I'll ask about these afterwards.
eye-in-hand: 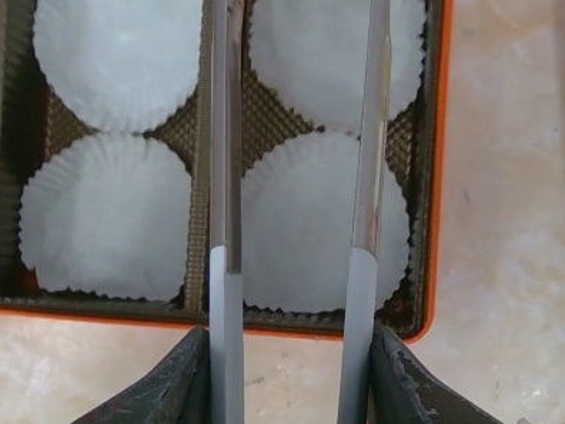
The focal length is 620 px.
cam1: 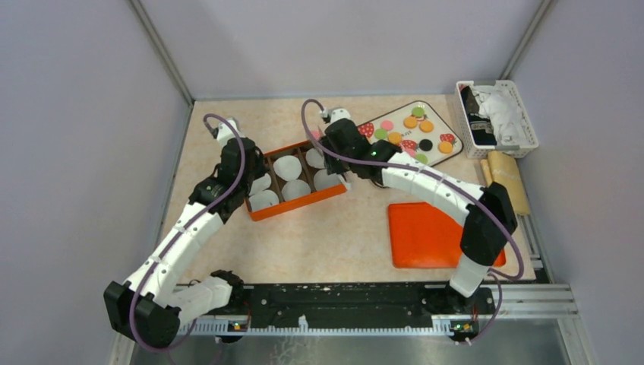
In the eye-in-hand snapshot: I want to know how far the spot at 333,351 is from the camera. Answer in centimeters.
31.7 cm
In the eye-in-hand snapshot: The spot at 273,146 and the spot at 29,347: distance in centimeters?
17.5 cm
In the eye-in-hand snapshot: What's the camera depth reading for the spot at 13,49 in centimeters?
31.1 cm
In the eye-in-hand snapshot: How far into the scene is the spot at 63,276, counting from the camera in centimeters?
31.4 cm
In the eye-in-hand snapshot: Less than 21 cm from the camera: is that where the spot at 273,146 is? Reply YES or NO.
NO
